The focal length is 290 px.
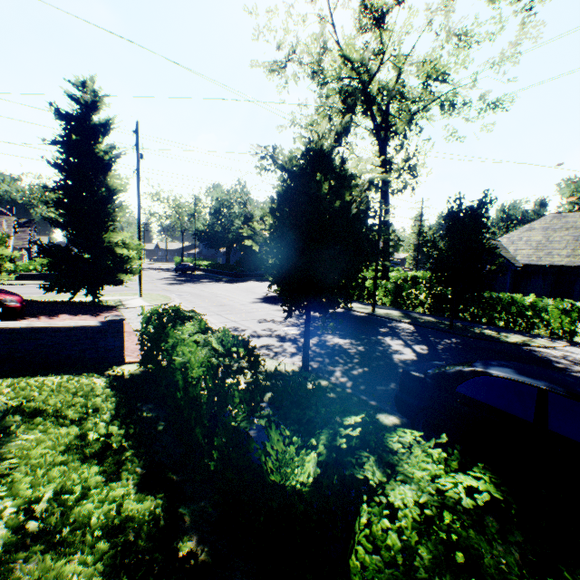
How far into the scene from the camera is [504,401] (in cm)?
423

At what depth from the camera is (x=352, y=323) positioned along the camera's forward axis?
49.0 ft

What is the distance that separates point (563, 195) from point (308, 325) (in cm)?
9068

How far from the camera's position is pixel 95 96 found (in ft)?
51.4

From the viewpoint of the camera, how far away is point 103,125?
50.9ft

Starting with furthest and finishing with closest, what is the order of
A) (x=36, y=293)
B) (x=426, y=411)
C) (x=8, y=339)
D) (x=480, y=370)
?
(x=36, y=293), (x=8, y=339), (x=426, y=411), (x=480, y=370)

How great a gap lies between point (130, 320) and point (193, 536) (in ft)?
41.5

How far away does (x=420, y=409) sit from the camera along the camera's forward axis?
200 inches

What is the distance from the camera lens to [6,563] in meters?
2.16

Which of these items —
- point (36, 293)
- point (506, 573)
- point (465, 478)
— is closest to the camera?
point (506, 573)

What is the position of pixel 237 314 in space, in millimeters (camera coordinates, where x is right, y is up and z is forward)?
(-2920, -1346, 16250)

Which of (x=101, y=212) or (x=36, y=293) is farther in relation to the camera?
(x=36, y=293)

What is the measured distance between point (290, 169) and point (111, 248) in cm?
1415

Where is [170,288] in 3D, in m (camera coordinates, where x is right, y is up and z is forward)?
(-10.90, 0.12, 26.52)

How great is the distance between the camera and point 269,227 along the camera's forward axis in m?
7.09

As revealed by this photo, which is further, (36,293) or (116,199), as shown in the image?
(36,293)

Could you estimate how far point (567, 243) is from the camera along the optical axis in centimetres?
2150

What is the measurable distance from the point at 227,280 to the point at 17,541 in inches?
1399

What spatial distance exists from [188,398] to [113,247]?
15.3 metres

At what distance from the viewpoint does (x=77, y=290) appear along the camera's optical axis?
16453mm

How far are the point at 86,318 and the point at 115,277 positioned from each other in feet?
13.8

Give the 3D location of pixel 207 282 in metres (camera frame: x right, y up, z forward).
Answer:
(-9.65, 0.90, 33.75)

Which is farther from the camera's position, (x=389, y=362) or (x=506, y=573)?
(x=389, y=362)
